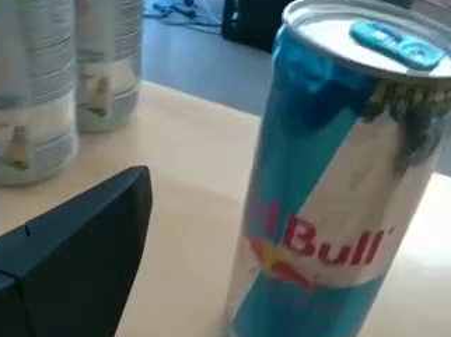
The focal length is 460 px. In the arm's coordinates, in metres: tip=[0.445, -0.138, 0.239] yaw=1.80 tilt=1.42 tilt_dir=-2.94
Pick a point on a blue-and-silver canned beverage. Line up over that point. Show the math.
Blue-and-silver canned beverage: pixel (376, 66)
Spot straight below the gripper: below the image
Gap right in the image: about 0.007 m
Gap up in the image: about 0.008 m
Image right, in the arm's axes = (cos(yaw), sin(yaw)) = (cos(1.80), sin(1.80)) = (-0.227, 0.974)
Image up, in the arm's axes = (-sin(yaw), cos(yaw)) = (-0.974, -0.227)
Move = gap right * image right + gap up * image up = 0.007 * (-0.227, 0.974) + 0.008 * (-0.974, -0.227) = (-0.009, 0.005) m
Target = tip + move = (0.445, -0.138) + (-0.009, 0.005) = (0.436, -0.133) m
Length of the move = sqrt((-0.009)^2 + 0.005^2) = 0.010 m
Lined up before moving (within 0.02 m)? 0.010 < 0.02, so yes
